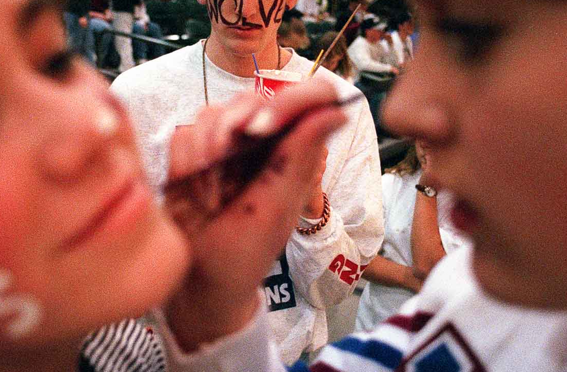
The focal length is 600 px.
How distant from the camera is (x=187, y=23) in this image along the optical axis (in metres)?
6.07

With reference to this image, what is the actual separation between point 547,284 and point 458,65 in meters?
0.18

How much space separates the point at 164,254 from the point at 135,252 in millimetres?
28

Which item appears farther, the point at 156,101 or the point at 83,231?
the point at 156,101

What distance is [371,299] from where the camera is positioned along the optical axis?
174 centimetres

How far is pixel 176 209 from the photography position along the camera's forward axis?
640 millimetres

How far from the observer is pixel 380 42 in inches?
242

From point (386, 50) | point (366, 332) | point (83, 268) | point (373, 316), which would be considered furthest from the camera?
point (386, 50)

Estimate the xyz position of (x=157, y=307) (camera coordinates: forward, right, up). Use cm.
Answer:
(64, -14, -13)

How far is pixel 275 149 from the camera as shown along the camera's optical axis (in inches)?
24.8

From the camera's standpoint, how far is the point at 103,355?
736 millimetres

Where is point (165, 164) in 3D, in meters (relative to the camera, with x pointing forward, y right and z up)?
(1.36, -0.27, 0.05)

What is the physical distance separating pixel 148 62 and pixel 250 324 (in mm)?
1061

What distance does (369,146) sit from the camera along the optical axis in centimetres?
147

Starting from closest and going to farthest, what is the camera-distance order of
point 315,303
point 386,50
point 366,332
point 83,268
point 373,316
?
point 83,268 < point 366,332 < point 315,303 < point 373,316 < point 386,50

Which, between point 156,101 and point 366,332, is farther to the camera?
point 156,101

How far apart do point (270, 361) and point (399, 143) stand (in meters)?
2.47

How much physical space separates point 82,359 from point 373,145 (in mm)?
939

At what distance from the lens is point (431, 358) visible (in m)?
0.67

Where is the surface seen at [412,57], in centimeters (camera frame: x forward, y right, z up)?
(59, 12, 12)

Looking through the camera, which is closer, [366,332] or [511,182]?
[511,182]

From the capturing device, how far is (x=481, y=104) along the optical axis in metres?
0.47

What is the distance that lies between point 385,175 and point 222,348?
1.36 metres
